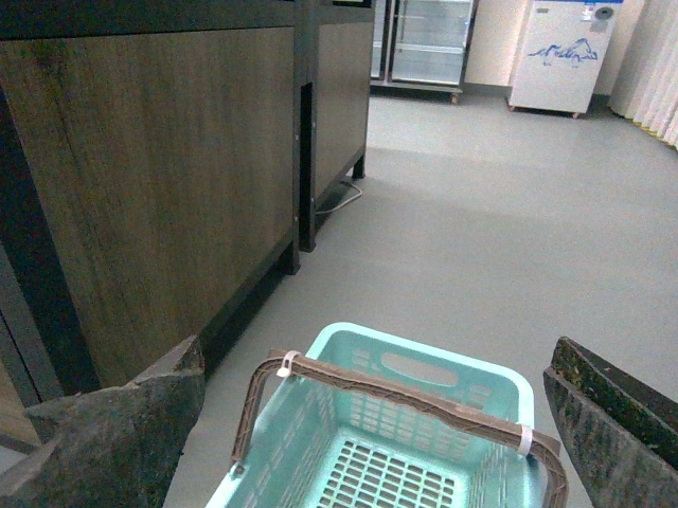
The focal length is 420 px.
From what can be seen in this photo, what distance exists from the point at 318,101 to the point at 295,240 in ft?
1.110

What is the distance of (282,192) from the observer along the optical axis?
90.7 cm

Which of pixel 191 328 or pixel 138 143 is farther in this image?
pixel 191 328

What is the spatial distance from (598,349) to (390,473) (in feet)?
1.686

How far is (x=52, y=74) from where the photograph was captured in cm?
35.1

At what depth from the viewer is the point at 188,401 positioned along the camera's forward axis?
86mm

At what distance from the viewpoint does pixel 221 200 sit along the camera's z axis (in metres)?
0.663

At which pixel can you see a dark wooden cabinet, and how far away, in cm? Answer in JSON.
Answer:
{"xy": [160, 180], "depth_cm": 51.2}

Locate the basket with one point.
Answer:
[445,373]

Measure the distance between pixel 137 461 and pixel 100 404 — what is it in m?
0.014

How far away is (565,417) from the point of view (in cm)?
9.0

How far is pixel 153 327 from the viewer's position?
0.543 meters

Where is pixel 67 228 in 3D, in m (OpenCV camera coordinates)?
(-0.255, -0.030, 0.394)

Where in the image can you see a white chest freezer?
[561, 54]

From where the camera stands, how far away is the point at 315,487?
1.861 ft

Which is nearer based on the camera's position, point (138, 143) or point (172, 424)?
point (172, 424)

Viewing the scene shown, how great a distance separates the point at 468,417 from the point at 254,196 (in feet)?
1.868

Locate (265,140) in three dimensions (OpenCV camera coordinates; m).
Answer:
(-0.135, -0.221, 0.783)

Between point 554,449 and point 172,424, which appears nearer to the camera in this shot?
point 172,424

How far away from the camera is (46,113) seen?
13.85 inches
